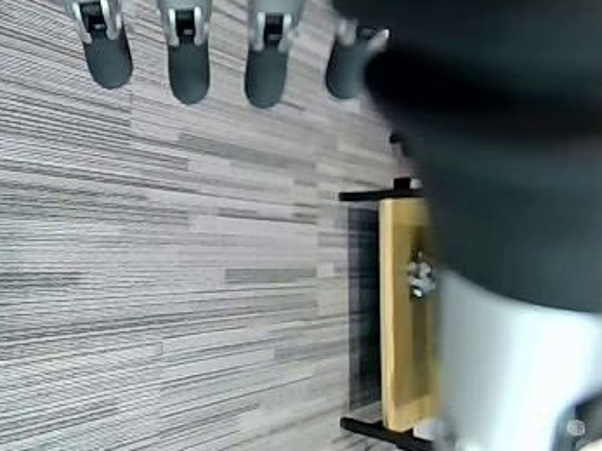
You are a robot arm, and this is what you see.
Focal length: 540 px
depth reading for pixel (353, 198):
4.3 ft
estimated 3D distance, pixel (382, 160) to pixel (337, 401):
2.1 ft
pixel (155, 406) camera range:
2.9 ft
